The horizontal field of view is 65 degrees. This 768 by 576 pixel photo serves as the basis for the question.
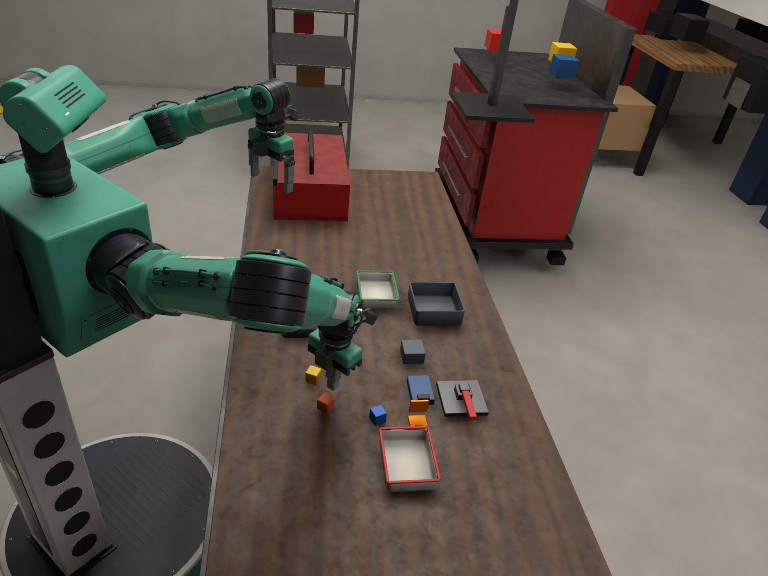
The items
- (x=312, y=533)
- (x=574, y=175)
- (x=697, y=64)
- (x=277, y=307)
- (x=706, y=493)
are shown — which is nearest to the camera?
(x=277, y=307)

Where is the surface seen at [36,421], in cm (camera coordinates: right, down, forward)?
(-71.5, 27.5, 123.5)

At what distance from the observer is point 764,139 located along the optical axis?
4239 millimetres

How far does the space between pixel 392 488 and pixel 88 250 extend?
710 millimetres

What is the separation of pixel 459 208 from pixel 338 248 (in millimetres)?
1594

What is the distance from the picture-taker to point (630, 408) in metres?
2.594

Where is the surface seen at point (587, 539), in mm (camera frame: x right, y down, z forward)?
(376, 465, 1111)

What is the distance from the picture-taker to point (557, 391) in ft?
8.649

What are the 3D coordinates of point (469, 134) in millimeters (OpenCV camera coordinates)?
(449, -807, 3157)

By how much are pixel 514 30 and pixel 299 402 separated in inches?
192.18

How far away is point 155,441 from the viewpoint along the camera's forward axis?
189.7 centimetres

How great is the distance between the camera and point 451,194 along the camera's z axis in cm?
359.5

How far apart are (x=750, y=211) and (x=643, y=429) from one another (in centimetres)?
264.0

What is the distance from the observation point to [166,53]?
5.054 meters

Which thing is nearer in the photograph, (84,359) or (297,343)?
(297,343)

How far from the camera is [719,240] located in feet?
12.830

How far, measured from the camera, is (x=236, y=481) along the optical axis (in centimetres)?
114.0

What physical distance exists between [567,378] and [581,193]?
105.2cm

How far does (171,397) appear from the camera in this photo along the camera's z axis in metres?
2.402

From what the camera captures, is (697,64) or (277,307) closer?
(277,307)

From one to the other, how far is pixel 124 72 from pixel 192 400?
381.9 centimetres

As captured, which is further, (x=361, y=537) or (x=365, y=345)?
(x=365, y=345)

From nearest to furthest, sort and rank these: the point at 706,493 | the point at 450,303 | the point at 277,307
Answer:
the point at 277,307 → the point at 450,303 → the point at 706,493
